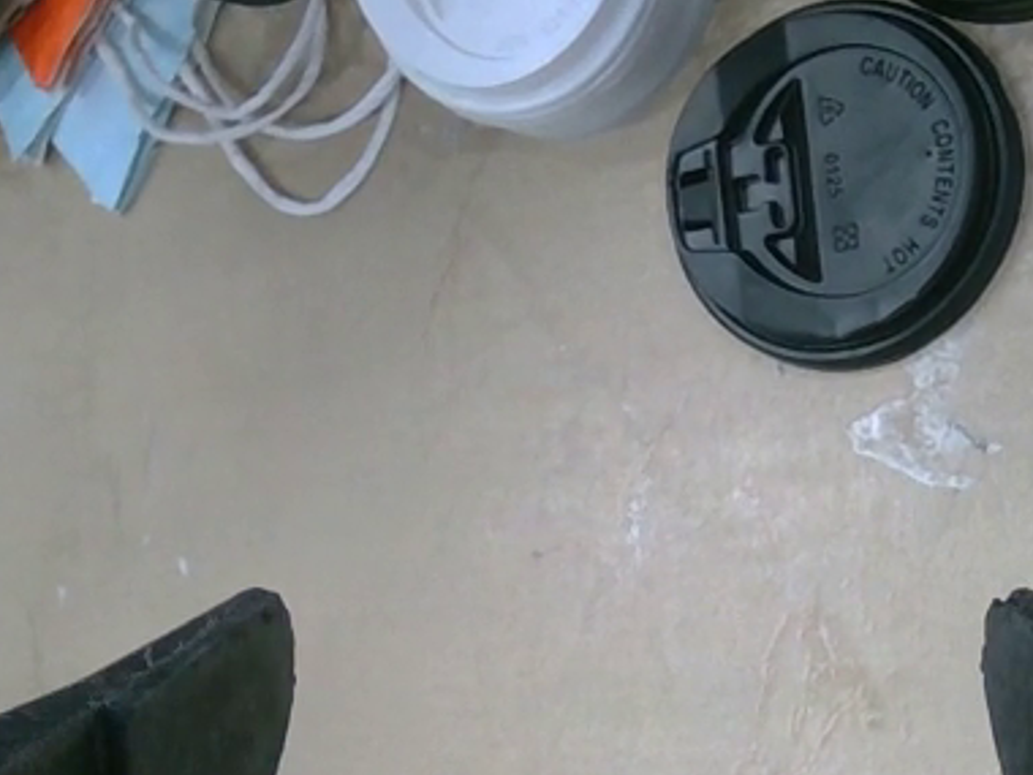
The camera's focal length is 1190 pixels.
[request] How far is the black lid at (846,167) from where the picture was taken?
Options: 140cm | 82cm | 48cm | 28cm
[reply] 28cm
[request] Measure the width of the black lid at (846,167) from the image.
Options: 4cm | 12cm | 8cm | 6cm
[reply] 8cm
